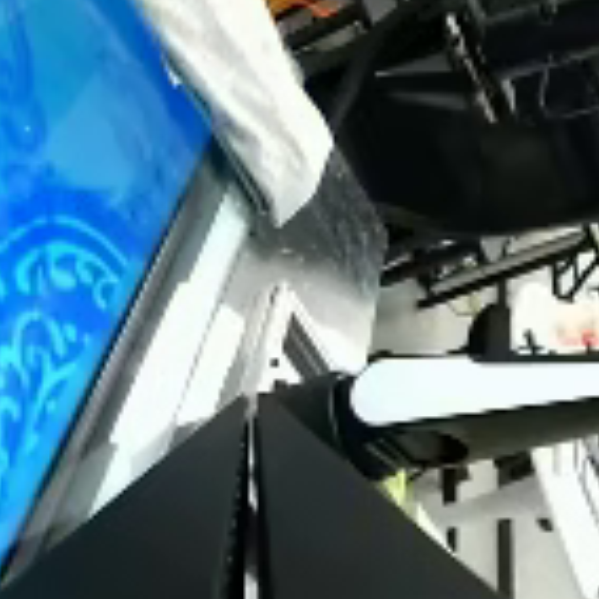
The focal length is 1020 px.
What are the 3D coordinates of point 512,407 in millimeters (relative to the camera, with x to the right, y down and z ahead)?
(146, 74, 704)

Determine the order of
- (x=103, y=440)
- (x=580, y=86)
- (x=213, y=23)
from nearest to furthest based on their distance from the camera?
(x=103, y=440)
(x=213, y=23)
(x=580, y=86)

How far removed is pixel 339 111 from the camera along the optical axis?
1.747 metres

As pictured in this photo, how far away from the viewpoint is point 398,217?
70.53 inches

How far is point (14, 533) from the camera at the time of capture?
59.1 cm

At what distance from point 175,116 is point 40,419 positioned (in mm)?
367

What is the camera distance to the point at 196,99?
3.062 ft

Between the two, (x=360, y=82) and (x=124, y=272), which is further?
(x=360, y=82)

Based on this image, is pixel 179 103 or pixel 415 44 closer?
pixel 179 103

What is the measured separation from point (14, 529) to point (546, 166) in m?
1.259

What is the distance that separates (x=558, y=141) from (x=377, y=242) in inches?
20.73

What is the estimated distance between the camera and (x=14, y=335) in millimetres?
643

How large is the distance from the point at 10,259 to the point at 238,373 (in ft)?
0.806

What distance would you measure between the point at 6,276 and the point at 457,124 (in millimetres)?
1170

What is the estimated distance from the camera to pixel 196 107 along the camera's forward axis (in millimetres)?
946

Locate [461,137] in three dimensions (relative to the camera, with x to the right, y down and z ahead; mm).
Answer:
(270, -271, 1701)

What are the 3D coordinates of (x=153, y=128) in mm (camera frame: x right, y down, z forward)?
(-127, -149, 875)

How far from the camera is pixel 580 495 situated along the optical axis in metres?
1.756

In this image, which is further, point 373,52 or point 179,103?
point 373,52

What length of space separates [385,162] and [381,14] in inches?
12.40

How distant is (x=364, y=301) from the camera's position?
3.801ft

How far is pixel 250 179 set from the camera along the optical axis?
955 mm

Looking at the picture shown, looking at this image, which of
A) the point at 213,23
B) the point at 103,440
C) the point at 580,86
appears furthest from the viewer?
the point at 580,86
